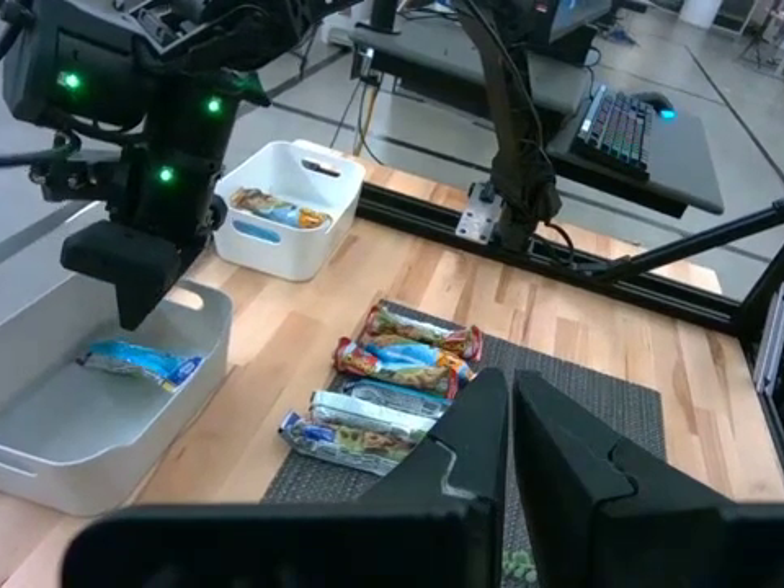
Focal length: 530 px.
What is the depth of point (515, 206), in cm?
73.3
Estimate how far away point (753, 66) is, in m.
5.594
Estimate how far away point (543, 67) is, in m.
1.120
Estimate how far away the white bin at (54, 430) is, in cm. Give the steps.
Physical size ≈ 15.5 cm
Edges: (11, 317), (167, 444)
Apparent size = √((167 − 11)² + (444 − 317)²) = 201 px
Distance from the camera = focal length × physical size ÷ apparent size = 530 × 15.5 ÷ 201 = 40.9 cm
